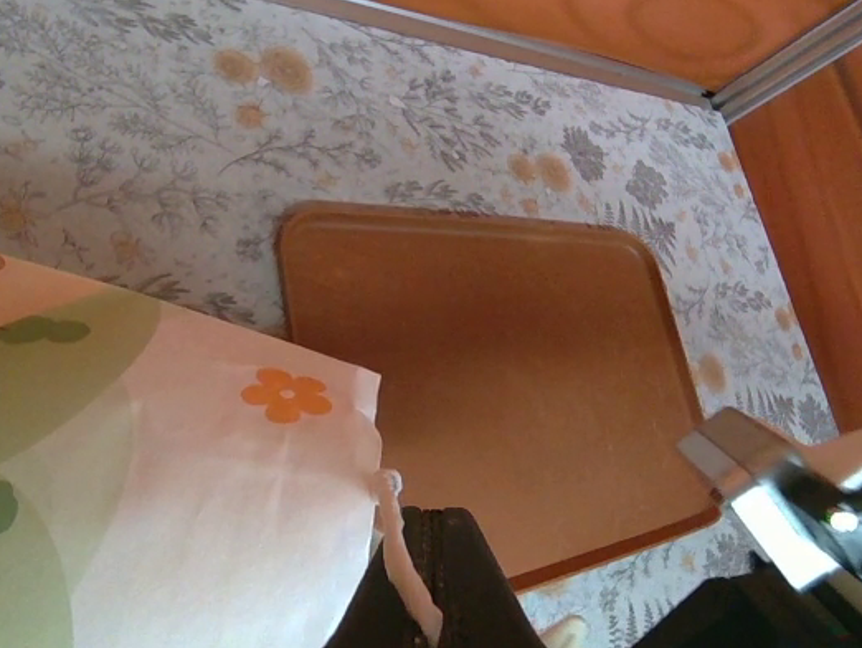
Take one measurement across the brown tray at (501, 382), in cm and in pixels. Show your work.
Real size: about 27.8 cm
Edge pixels: (447, 214), (559, 577)
Size in pixels = sqrt((559 - 447)^2 + (577 - 214)^2) = 380 px
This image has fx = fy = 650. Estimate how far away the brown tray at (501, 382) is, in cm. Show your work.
Distance from the camera = focal length * real size / size in pixels = 650 * 27.8 / 380 = 47.6 cm
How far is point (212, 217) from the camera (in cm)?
40.3
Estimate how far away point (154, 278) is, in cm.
37.2
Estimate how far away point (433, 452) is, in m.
0.43
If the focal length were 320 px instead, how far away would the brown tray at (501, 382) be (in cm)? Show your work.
Distance from the camera = focal length * real size / size in pixels = 320 * 27.8 / 380 = 23.4 cm
